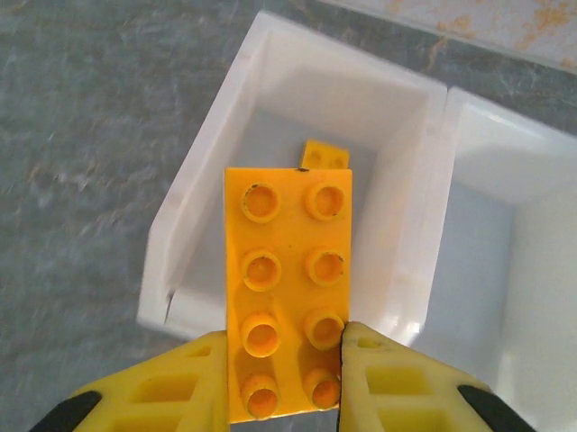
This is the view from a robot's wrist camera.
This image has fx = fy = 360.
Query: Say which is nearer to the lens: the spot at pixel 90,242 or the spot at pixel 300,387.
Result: The spot at pixel 300,387.
